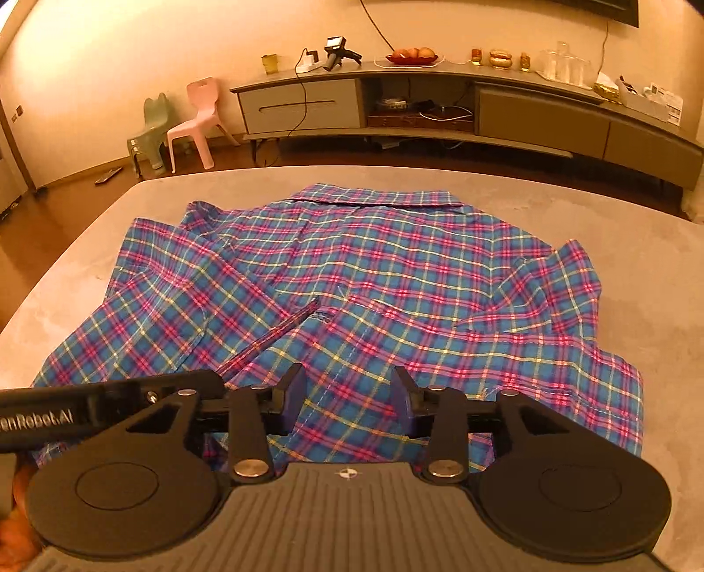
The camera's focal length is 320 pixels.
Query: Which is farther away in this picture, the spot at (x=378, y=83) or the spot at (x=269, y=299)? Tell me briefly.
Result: The spot at (x=378, y=83) is more distant.
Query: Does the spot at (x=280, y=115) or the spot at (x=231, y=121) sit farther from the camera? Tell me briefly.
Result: It's the spot at (x=231, y=121).
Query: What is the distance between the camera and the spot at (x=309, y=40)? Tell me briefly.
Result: The camera is 1.31 metres from the spot at (x=309, y=40).
